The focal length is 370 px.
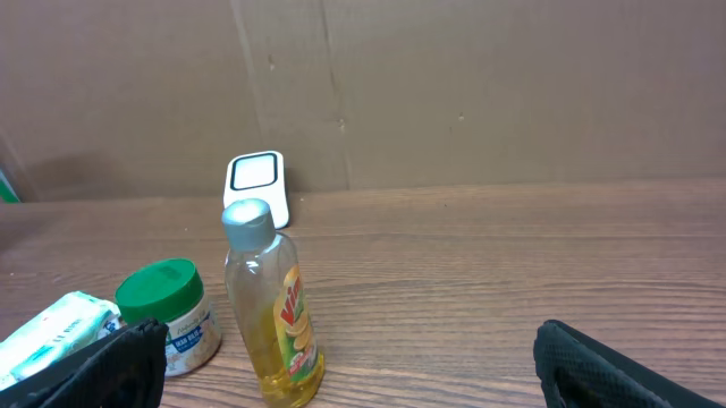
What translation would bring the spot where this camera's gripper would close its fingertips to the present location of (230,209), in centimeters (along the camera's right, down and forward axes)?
(-8.2, -3.1, 14.1)

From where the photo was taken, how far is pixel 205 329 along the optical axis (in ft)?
1.07

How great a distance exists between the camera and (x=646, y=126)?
52.2 cm

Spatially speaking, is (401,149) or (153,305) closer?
(153,305)

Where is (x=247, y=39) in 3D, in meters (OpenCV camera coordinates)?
(-0.178, -0.261, 0.584)

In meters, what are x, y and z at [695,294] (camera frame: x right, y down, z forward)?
(0.310, 0.084, 0.336)

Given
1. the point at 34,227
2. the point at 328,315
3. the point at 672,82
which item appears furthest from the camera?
the point at 34,227

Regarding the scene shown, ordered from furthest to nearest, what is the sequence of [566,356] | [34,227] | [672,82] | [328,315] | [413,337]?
[34,227] > [672,82] > [328,315] > [413,337] > [566,356]

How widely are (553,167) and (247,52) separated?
519 millimetres

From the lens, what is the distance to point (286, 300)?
9.85 inches

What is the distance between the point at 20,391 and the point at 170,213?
669mm

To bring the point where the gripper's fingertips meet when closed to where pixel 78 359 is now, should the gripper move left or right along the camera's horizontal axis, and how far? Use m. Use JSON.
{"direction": "left", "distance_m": 0.053}

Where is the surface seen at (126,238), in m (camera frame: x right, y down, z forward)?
(-0.378, 0.058, 0.592)

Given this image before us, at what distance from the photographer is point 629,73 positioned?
0.50 meters

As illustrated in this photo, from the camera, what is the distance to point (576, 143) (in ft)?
1.81

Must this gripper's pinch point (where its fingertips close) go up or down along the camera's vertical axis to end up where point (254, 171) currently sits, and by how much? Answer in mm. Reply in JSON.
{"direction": "up", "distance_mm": 83}

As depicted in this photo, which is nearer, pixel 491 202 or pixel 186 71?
pixel 491 202

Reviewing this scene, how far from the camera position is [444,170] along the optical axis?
61.3 cm

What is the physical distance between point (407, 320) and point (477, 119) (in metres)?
0.35

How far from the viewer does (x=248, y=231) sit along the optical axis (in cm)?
22.7

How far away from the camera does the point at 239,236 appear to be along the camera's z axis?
22.9cm

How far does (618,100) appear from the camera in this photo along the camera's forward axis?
1.689 ft

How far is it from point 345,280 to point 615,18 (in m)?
0.48

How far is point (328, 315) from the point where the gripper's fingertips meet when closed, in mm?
290

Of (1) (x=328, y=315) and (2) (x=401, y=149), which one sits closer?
(1) (x=328, y=315)

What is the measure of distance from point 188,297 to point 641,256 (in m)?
0.46

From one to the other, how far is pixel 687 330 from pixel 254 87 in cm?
62.5
